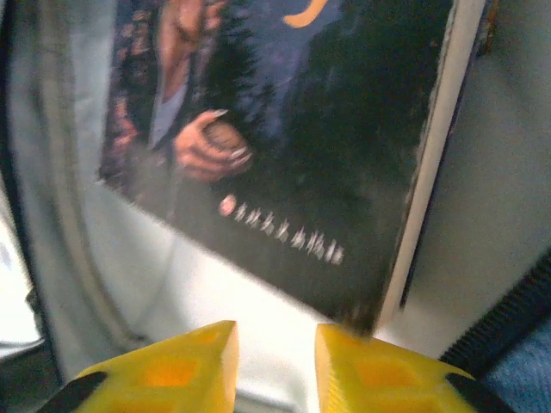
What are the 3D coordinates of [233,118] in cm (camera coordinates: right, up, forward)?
(-1.0, 2.3, 8.5)

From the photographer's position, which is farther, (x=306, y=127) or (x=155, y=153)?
(x=155, y=153)

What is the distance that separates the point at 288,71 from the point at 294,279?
47 mm

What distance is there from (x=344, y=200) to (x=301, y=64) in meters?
0.03

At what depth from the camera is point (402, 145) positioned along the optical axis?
0.06 meters

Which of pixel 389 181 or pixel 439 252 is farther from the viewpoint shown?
pixel 439 252

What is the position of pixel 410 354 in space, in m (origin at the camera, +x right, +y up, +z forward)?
(0.029, -0.031, 0.071)

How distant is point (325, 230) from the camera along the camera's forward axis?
0.242 ft

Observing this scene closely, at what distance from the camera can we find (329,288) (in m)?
0.07

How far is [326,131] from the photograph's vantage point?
0.07m

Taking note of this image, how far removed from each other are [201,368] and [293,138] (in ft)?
0.17

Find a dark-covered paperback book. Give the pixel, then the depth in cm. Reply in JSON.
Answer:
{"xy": [285, 146], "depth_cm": 7.7}

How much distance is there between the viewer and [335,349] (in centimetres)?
7.4

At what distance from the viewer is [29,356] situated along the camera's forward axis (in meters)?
0.28

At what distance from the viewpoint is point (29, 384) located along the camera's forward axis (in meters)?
0.26

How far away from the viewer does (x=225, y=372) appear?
7.8cm
